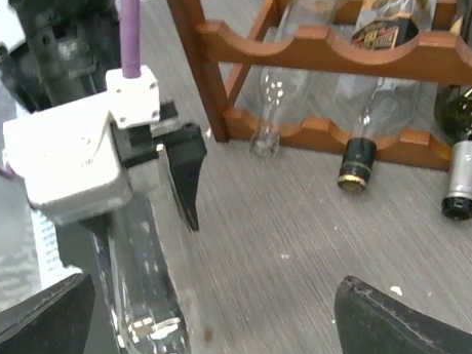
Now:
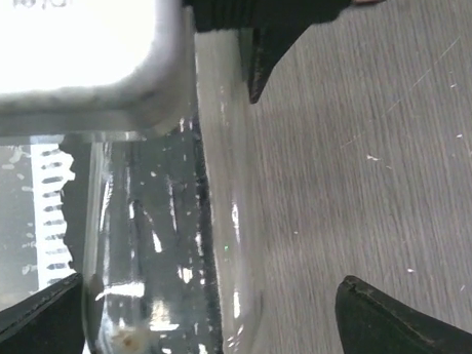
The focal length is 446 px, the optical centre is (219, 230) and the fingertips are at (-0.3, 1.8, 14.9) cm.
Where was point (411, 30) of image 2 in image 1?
[286, 177]
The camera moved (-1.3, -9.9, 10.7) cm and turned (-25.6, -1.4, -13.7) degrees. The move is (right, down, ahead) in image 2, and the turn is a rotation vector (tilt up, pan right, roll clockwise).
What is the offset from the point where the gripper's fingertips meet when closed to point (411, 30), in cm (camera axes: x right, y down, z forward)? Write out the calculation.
Same point in image 1: (286, 177)
Lens distortion: small
Corrected for the turn = (286, 177) rotated by (25.6, 1.4, 13.7) degrees = (348, -27)
Shift in x = 348 - 411 = -63 px
Pixels from centre = 348 - 219 = 129 px
Depth = (focal length × move right - pixels from centre × move ahead) / shift = (446 × (-1.3) - 129 × 10.7) / (-63) = (-579.8 - 1380.3) / (-63) = -1960.1 / (-63) = 31.1 cm
Right of the camera ≈ 13.6 cm
Down from the camera ≈ -14.1 cm
From the fingertips = (right, down, depth) - fingertips = (13.6, -14.1, 31.1) - (-0.3, 1.8, 14.9) = (13.9, -15.9, 16.2) cm
Would the fingertips close on that exact spot? no
